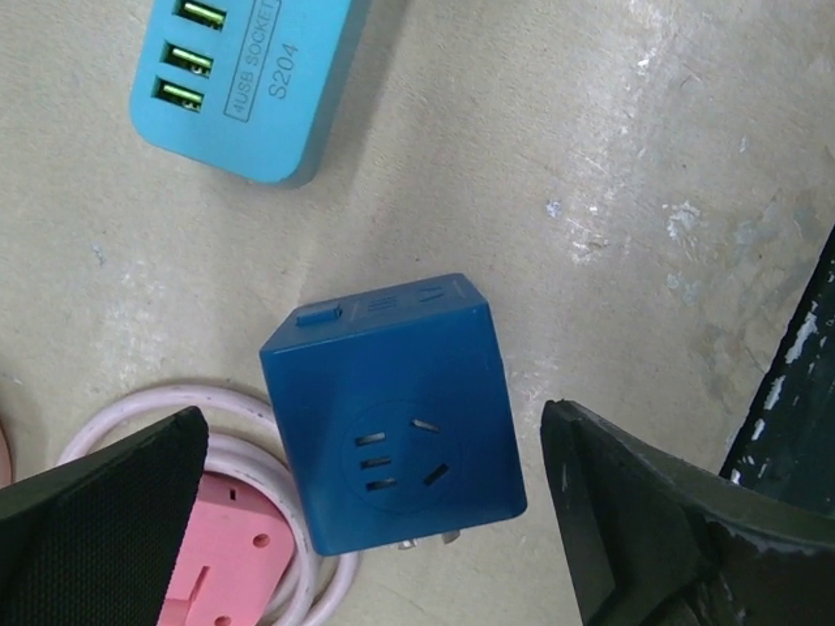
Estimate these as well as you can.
Would moving the plug at (239, 541) leftward in the camera view bring it horizontally closer to the blue cube socket at (381, 364)? -> no
Reading the image from its right edge, does the blue cube socket at (381, 364) come later than the plug at (239, 541)? -> no
Reading the picture upward from its lower edge, which comes last, the plug at (239, 541) or the blue cube socket at (381, 364)? -> the blue cube socket
